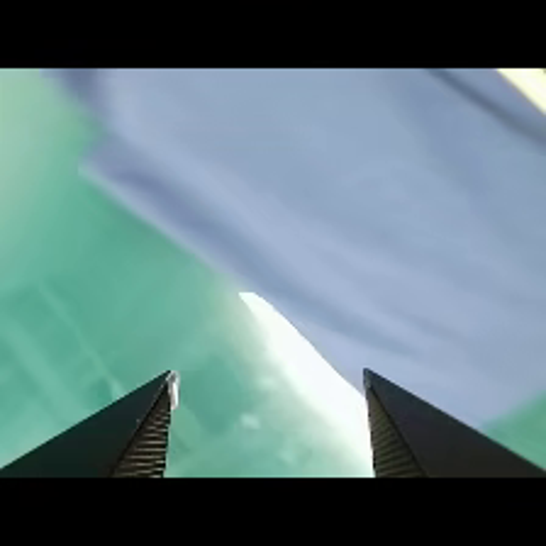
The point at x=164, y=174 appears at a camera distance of 38.0 cm.
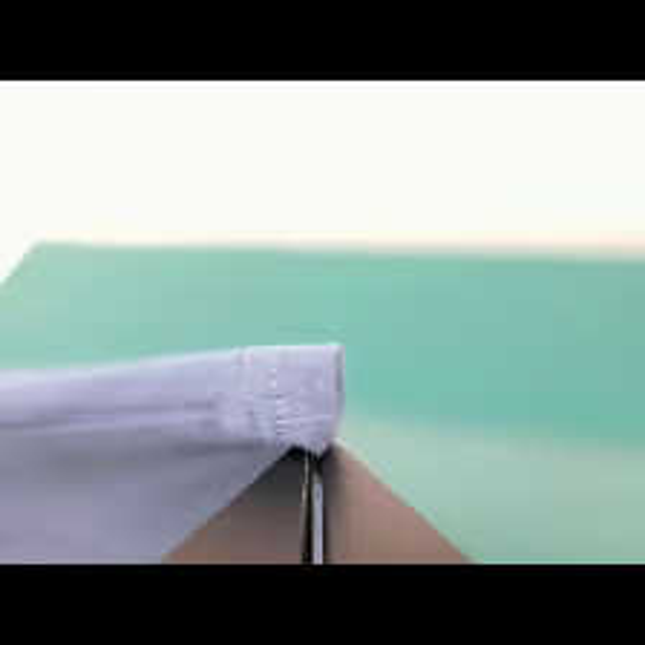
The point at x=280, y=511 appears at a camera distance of 12.4 cm.
